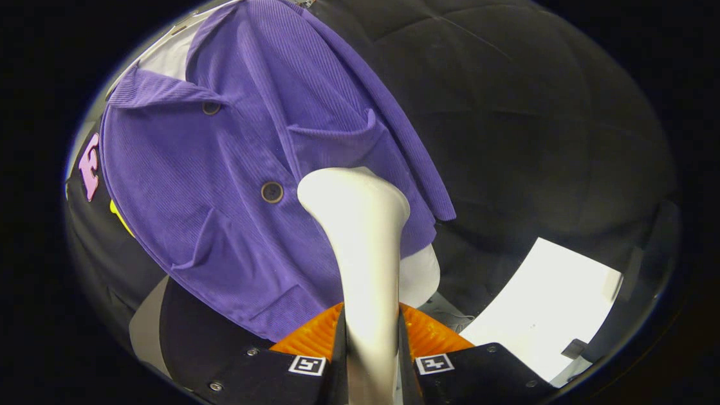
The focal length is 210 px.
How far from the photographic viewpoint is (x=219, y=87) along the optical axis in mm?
144

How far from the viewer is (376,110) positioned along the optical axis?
0.635 feet

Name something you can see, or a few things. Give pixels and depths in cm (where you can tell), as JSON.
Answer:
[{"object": "purple corduroy jacket", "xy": [235, 162], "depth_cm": 17.2}, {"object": "white mannequin torso", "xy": [420, 274]}, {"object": "small dark block", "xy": [574, 348]}, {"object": "white garment steamer", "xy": [363, 233], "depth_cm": 12.2}, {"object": "white sheet", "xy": [547, 306]}]

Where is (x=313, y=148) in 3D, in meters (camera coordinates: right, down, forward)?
(-0.040, -0.053, 0.171)

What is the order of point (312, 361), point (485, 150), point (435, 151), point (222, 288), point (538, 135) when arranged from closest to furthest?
1. point (312, 361)
2. point (222, 288)
3. point (538, 135)
4. point (485, 150)
5. point (435, 151)

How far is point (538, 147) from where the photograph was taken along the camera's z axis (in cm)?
38.6

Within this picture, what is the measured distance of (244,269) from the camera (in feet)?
0.64

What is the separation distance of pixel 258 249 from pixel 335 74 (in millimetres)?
215

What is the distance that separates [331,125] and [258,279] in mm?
199

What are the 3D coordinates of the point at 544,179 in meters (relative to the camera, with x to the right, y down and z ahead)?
(0.512, -0.088, 0.418)

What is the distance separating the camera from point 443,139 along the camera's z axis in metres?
0.64

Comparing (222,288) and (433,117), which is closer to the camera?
(222,288)

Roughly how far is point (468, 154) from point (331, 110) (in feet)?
1.85

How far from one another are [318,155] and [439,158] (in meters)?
0.63

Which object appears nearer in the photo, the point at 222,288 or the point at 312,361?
the point at 312,361

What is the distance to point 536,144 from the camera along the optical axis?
1.274 ft

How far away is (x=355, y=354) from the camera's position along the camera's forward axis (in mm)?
90

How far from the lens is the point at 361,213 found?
0.13 meters
